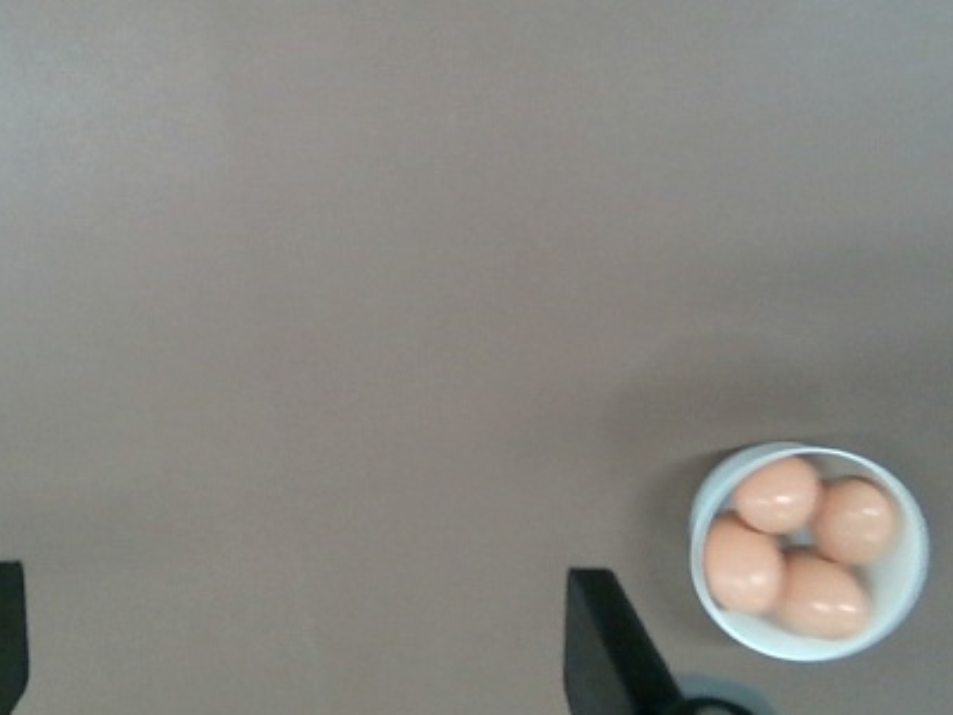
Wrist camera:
(1) If the goal is to get the tan-orange egg at 825,604 nearer the photo's vertical midline, should I tap its left or right side?
Solution: right
(2) To bring the bowl at 894,580 to the middle of the view, should the viewport pan left or right?
Solution: right
(3) If the picture stays fixed, which way must the frame move to put the tan-orange egg at 825,604 in the centre, left or right?
Solution: right
(4) If both were moved onto an empty tray, which would take up less of its surface, the tan-orange egg at 825,604 or the bowl at 894,580?
Solution: the tan-orange egg
